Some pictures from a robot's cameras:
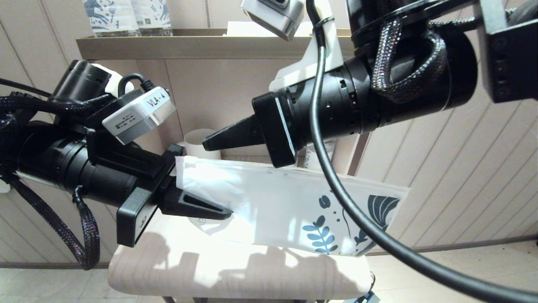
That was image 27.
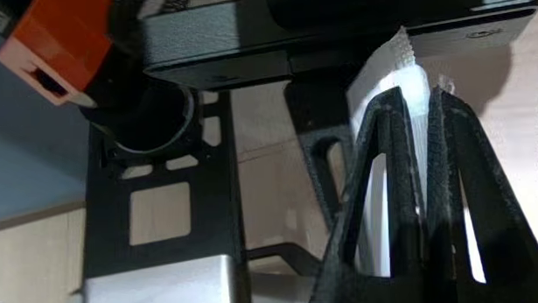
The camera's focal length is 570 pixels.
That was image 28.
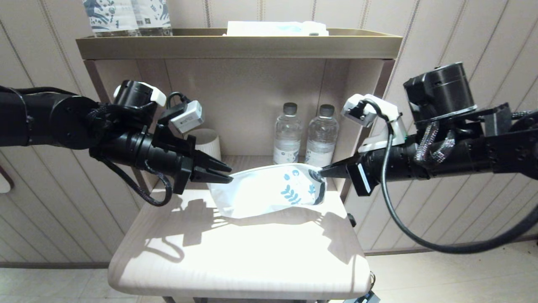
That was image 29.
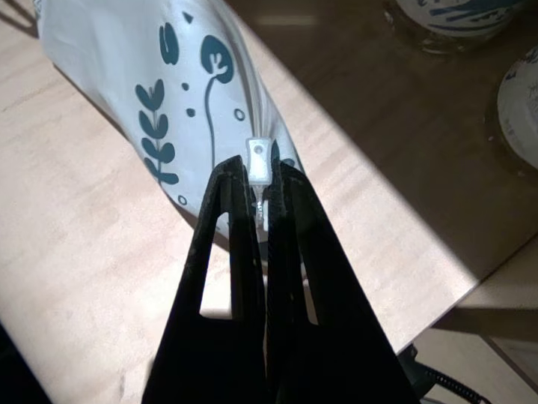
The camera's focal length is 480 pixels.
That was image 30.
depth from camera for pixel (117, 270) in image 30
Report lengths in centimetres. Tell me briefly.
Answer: 23.5 cm or so.
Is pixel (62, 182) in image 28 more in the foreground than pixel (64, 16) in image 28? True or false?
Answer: False
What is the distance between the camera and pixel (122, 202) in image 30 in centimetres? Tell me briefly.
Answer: I'd say 24.2 cm.
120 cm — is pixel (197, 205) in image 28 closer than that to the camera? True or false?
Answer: True
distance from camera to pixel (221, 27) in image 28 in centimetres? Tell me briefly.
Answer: Around 16.6 cm.
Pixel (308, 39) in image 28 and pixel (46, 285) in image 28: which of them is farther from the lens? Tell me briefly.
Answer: Pixel (46, 285) in image 28 is further.
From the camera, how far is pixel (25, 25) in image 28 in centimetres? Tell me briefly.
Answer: Around 39.6 cm.
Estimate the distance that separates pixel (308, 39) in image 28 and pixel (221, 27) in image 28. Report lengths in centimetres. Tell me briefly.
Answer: I get 2.6 cm.
